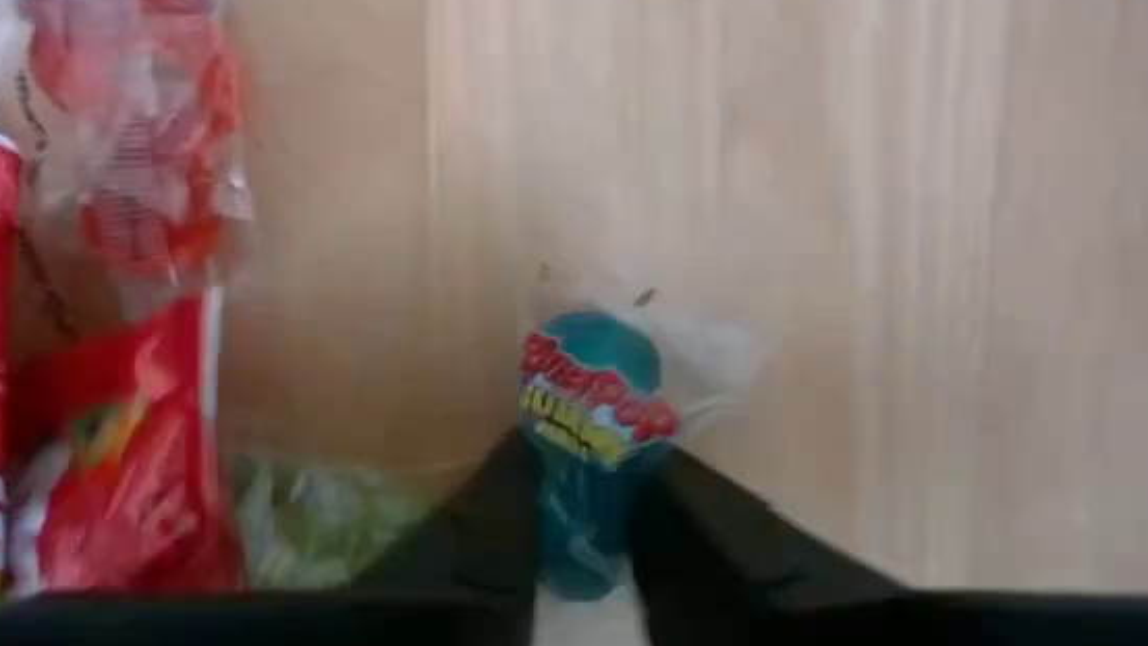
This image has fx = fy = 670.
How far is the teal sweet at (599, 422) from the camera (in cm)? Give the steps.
Actual size ≈ 3.5 cm
Edges: (585, 313), (620, 574)
Size in the image = sqrt((620 - 585)^2 + (574 - 313)^2) = 263 px
Distance = focal length * actual size / size in the image = 670 * 3.5 / 263 = 8.9 cm
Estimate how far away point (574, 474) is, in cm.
8.6
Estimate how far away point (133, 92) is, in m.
0.09
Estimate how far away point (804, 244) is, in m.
0.11
